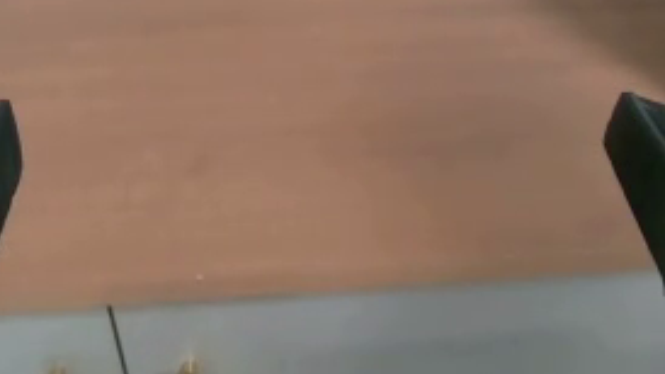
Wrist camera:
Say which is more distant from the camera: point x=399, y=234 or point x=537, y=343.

point x=537, y=343

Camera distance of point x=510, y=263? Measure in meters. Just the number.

0.414

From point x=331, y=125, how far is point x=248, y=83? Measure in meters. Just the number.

0.070

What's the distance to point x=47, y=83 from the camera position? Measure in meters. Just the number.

0.518

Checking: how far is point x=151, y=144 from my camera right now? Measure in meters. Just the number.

0.472

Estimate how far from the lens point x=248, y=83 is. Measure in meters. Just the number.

0.525

